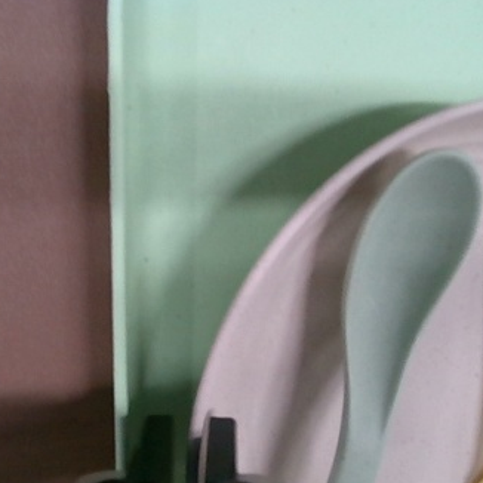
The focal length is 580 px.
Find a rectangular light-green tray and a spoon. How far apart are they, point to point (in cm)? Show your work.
Rectangular light-green tray: pixel (277, 21), depth ~ 15.4 cm
Spoon: pixel (417, 234), depth ~ 15.9 cm
Gap across the image ~ 6.9 cm
Depth gap = 15.9 - 15.4 = 0.5 cm
Straight-line distance = sqrt(gap across the image**2 + depth gap**2) = sqrt(6.9**2 + 0.5**2) = 6.9 cm
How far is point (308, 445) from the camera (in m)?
0.179
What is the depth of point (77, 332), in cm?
15.8
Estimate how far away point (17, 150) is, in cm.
14.3
